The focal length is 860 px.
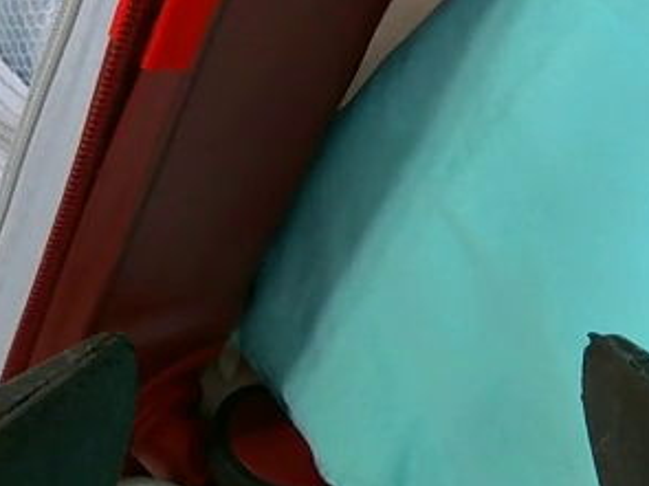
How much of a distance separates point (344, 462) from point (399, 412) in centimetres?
2.8

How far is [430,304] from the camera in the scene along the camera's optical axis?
0.260 m

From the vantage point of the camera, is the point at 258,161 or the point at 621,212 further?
the point at 258,161

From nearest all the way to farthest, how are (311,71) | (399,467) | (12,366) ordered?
(12,366) → (311,71) → (399,467)

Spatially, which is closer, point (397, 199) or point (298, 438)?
point (397, 199)

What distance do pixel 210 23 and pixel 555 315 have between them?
122 mm

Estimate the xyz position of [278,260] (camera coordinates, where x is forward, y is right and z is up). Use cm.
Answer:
(29.5, -1.5, -0.6)

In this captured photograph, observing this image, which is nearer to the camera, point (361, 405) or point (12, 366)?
point (12, 366)

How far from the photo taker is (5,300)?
24.5 cm

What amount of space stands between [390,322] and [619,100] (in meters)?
0.097

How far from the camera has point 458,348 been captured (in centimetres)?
25.8

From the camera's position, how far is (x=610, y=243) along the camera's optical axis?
22.6 centimetres

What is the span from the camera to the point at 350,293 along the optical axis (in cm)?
27.4

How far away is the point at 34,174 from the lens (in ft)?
0.764

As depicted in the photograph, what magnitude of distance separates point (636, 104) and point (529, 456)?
4.28 inches

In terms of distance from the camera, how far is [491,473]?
26.3 cm

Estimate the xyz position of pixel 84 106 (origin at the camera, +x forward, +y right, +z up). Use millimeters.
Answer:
(215, -58, 33)

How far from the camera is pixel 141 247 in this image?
0.752ft

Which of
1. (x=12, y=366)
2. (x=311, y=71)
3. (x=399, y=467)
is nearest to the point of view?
(x=12, y=366)

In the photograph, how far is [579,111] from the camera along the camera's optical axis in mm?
224

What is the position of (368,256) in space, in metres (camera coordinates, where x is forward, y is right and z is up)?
(0.268, 0.014, -0.004)

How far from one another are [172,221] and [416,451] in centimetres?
10.8

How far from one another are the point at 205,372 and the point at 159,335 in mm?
70
